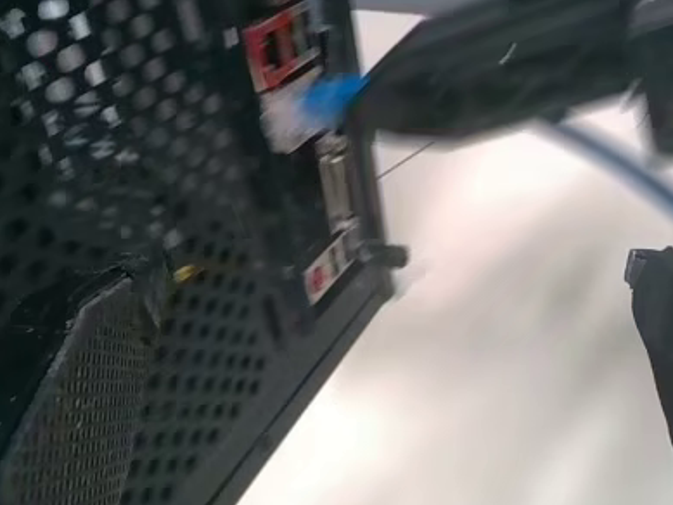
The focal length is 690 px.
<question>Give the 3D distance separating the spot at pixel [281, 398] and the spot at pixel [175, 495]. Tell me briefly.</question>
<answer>I get 0.054 m.</answer>
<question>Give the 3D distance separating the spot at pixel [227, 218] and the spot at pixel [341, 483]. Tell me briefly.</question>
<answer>I get 0.097 m.</answer>
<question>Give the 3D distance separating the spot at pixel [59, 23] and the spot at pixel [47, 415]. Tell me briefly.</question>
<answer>I get 0.099 m.</answer>
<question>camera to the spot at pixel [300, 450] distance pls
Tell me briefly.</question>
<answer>Depth: 0.241 m.</answer>
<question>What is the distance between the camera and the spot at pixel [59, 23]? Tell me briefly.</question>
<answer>I'd estimate 0.136 m.</answer>
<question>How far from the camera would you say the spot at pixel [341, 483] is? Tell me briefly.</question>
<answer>About 0.227 m from the camera.</answer>
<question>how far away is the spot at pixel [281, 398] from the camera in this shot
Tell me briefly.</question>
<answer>The depth is 0.238 m.</answer>
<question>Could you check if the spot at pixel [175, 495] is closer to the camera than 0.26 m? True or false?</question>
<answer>true</answer>
